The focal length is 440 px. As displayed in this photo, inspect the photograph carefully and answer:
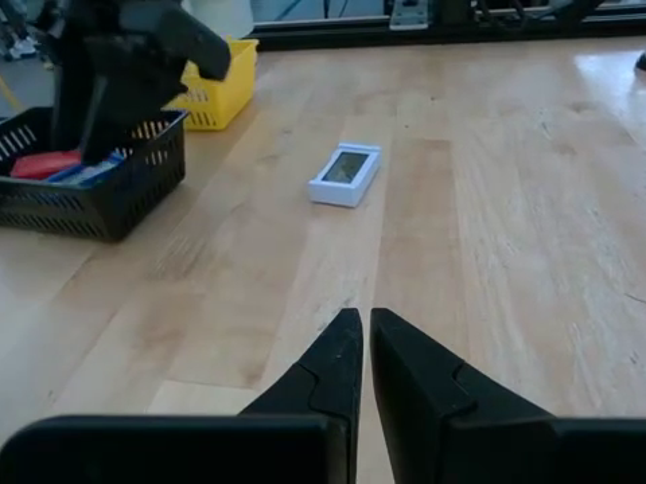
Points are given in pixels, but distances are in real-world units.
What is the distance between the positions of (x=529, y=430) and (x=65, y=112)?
1.121 ft

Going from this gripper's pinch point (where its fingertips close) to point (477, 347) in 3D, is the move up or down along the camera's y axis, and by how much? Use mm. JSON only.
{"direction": "down", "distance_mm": 29}

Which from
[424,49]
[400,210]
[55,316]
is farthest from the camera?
[424,49]

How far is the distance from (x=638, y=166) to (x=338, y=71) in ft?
1.095

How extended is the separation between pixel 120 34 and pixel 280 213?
143 millimetres

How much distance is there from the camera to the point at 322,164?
0.352 meters

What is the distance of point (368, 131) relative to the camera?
1.293ft

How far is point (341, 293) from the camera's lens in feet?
0.783

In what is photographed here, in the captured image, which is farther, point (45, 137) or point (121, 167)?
point (45, 137)

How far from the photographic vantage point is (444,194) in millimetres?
306

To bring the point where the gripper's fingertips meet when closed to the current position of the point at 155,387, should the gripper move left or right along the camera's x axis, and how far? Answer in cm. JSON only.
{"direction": "left", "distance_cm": 8.8}

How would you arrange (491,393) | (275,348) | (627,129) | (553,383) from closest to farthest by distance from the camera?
1. (491,393)
2. (553,383)
3. (275,348)
4. (627,129)

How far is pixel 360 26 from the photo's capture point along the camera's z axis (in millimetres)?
612

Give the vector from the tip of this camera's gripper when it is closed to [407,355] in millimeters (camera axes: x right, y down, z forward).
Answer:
(5, 0, -31)

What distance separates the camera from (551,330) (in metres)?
0.208

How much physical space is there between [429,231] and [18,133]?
0.333 meters

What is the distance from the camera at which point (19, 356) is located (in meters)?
0.222

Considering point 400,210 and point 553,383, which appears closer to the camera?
point 553,383

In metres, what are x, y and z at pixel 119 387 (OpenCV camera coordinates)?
(-0.095, 0.068, 0.202)

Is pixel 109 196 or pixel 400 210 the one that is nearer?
pixel 109 196

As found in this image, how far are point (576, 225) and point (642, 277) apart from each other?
5.0cm

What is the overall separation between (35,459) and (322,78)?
0.523 meters

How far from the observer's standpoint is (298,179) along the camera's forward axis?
33.8cm

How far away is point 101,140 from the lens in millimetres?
271

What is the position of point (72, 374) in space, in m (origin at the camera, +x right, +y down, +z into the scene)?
(-0.123, 0.065, 0.210)

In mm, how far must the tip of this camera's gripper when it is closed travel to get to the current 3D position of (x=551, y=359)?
131

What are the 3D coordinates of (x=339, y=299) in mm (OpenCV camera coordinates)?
(9, 31, 236)
